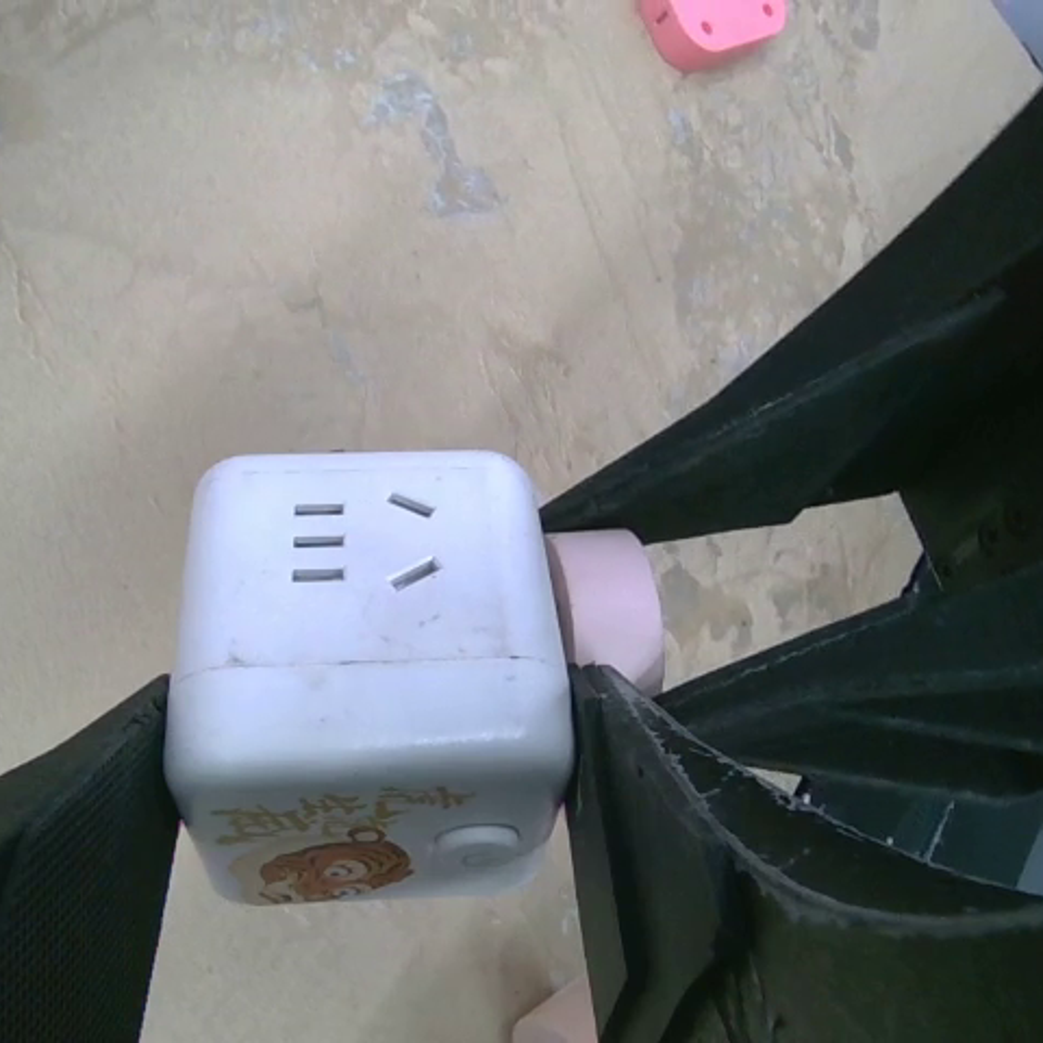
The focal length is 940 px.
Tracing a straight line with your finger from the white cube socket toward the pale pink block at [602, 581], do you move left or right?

Right.

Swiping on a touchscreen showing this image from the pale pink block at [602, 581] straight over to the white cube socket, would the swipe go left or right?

Left.

